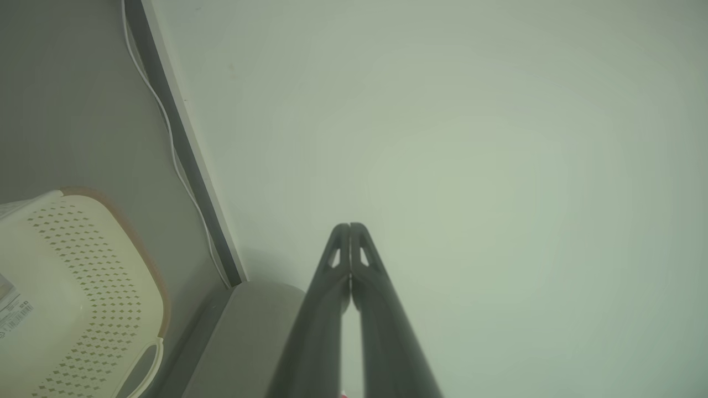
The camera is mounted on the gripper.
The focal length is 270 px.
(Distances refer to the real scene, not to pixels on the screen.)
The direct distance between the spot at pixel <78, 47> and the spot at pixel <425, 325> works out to 1.24 metres.
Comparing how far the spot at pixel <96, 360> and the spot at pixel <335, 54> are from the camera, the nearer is the spot at pixel <96, 360>.
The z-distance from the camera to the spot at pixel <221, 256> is 0.91 metres.
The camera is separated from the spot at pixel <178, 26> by 0.59 metres.
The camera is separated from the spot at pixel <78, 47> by 0.46 metres.
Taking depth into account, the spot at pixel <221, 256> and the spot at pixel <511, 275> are 0.99 metres apart.
